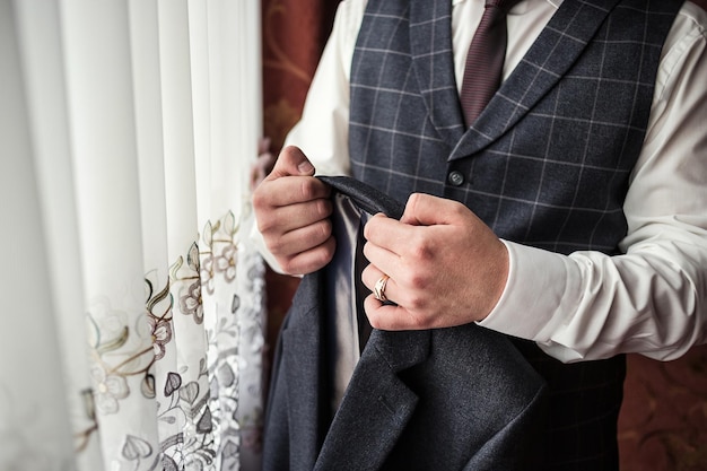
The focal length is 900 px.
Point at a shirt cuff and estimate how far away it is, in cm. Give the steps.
Position in the image: (535, 294)
Edge pixels: (514, 336), (556, 253)
Size in the image = √((556 − 514)² + (336 − 253)²) = 93 px
Actual size ≈ 7.2 cm
Distance = focal length × actual size ÷ size in the image = 900 × 7.2 ÷ 93 = 69.7 cm
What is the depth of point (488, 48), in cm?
81.3
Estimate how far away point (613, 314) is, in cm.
72.2
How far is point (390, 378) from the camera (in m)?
0.70
